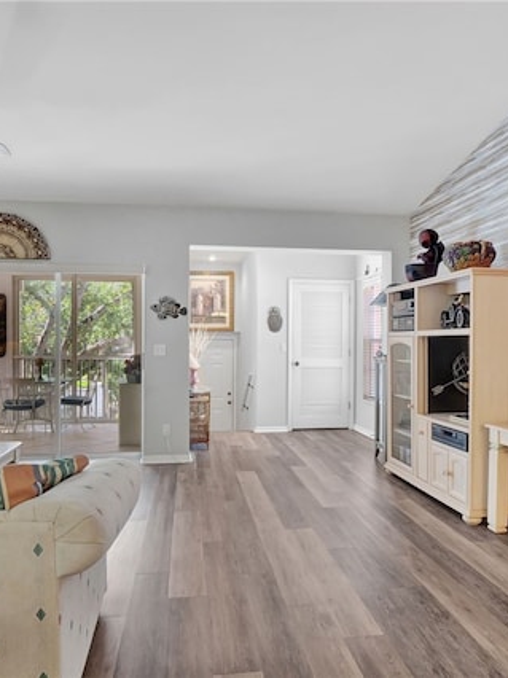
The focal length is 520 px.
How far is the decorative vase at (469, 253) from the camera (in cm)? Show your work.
Edge pixels: (443, 258), (496, 252)
Physical size ≈ 38.8 cm
Size in the image = sqrt((496 - 443)^2 + (258 - 252)^2) = 53 px
Depth = focal length * physical size / size in the image = 520 * 38.8 / 53 = 380.7 cm
